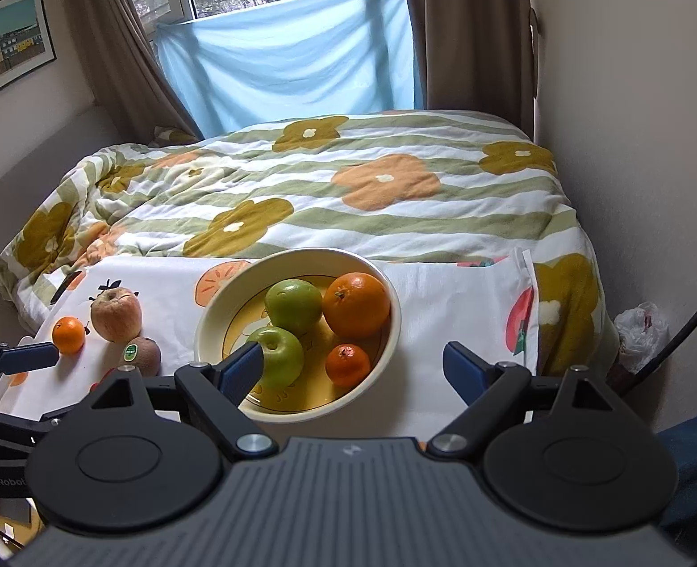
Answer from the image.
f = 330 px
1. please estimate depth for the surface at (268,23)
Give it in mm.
1161 mm
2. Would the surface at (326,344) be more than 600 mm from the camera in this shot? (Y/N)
N
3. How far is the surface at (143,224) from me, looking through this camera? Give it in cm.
95.8 cm
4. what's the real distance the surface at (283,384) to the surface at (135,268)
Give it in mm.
370 mm
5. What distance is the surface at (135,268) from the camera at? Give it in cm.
46.3 cm
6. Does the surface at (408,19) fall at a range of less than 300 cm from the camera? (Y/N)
Y
